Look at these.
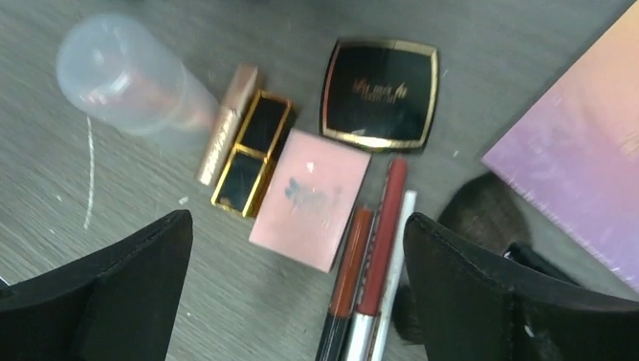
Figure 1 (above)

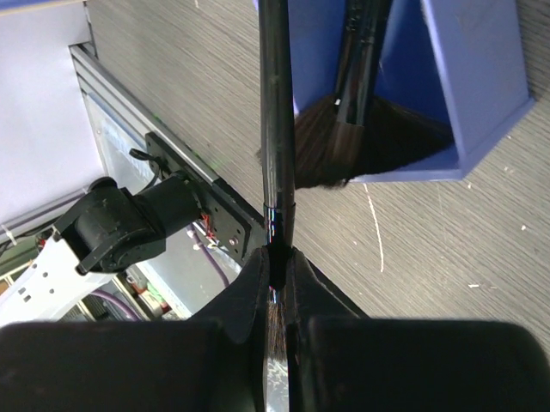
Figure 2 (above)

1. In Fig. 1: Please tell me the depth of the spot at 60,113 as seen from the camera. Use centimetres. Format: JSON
{"result_cm": 29.0}
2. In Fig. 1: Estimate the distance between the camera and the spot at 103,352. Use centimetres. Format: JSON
{"result_cm": 8.4}
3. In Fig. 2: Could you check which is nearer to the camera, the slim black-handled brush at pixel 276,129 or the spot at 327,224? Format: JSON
{"result": "slim black-handled brush at pixel 276,129"}
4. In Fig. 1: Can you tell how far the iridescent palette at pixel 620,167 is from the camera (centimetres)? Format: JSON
{"result_cm": 23.4}
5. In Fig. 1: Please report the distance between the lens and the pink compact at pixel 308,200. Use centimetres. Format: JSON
{"result_cm": 24.6}
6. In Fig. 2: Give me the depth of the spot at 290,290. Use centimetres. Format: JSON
{"result_cm": 9.9}
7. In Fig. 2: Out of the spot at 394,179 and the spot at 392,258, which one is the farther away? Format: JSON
{"result": "spot at 392,258"}
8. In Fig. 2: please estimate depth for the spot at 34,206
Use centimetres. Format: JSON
{"result_cm": 68.9}
